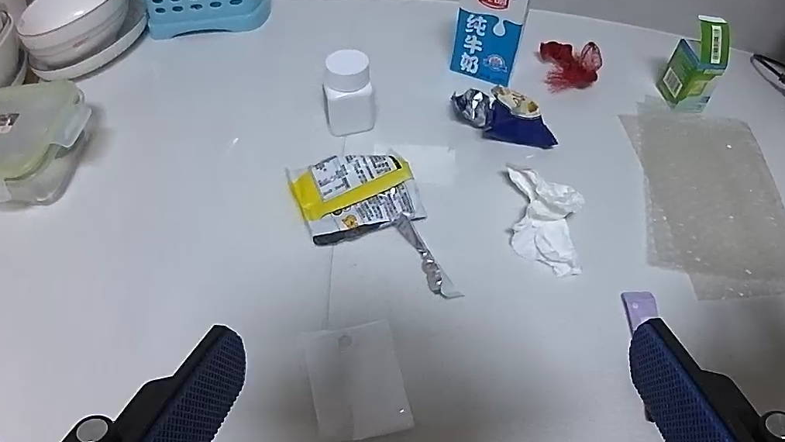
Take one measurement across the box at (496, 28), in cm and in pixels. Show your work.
Physical span ≈ 6.3 cm
Edges: (457, 18), (520, 35)
Span in the image = √((520 - 457)² + (35 - 18)²) = 65 px
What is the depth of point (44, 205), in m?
0.33
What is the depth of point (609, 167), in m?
0.43
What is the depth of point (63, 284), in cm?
29.5
